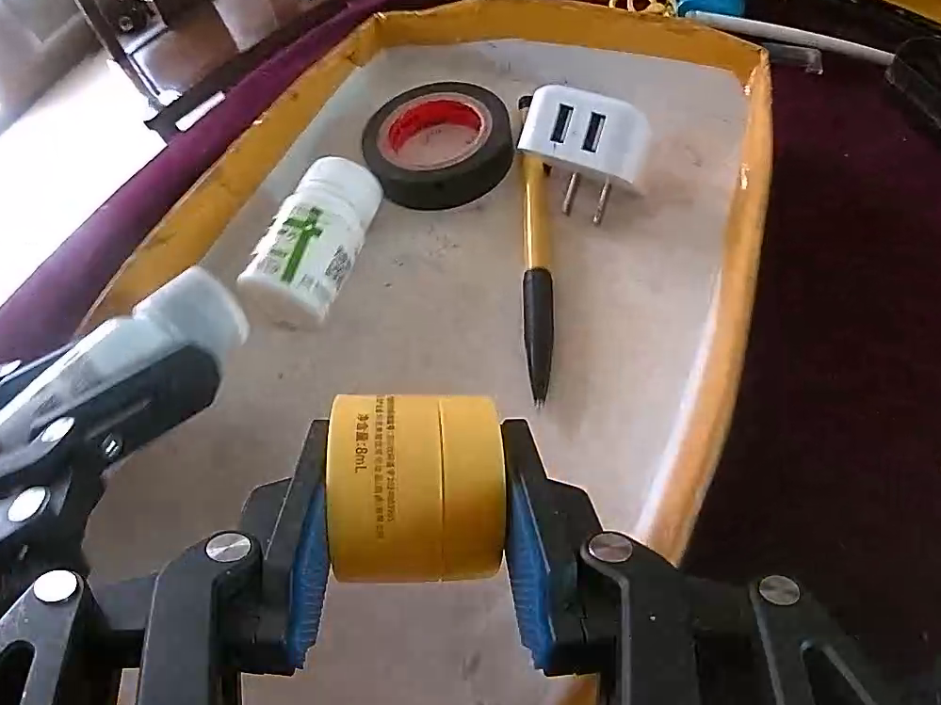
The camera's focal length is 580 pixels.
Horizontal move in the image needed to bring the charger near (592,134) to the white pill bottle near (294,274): left.
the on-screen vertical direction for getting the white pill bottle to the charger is up
